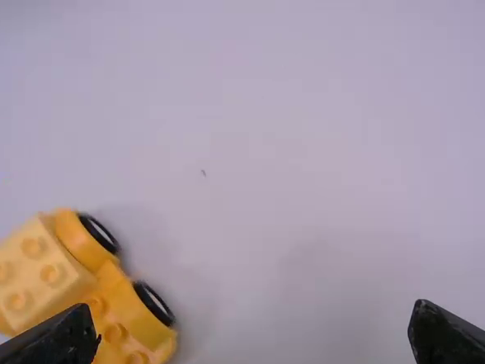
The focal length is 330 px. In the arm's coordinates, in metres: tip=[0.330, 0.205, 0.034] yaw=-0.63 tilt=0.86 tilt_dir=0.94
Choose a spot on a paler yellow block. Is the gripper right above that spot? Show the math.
Paler yellow block: pixel (57, 263)
Going straight down, the gripper lands at: (254, 328)
Offset right in the image ≈ -0.083 m
Offset up in the image ≈ 0.025 m
Image right, in the arm's axes = (cos(yaw), sin(yaw)) = (cos(-0.63), sin(-0.63)) = (0.808, -0.589)
Image up, in the arm's axes = (-sin(yaw), cos(yaw)) = (0.589, 0.808)
Move = offset right × image right + offset up × image up = -0.083 × (0.808, -0.589) + 0.025 × (0.589, 0.808) = (-0.052, 0.069) m
New position = tip + move = (0.330, 0.205) + (-0.052, 0.069) = (0.278, 0.274) m
Distance to move = √((-0.052)² + 0.069²) = 0.086 m
Lined up (within 0.02 m)? 0.086 ≥ 0.02, so no
